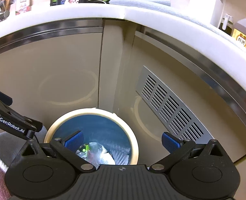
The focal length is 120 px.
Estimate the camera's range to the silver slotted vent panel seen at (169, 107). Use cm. 24.2 centimetres
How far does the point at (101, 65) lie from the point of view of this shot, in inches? 13.6 inches
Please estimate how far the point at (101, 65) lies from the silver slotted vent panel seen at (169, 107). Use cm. 22.6 centimetres
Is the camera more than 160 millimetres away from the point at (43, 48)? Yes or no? Yes
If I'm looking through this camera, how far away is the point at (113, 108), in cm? 51.1 centimetres
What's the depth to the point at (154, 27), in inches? 7.6 inches
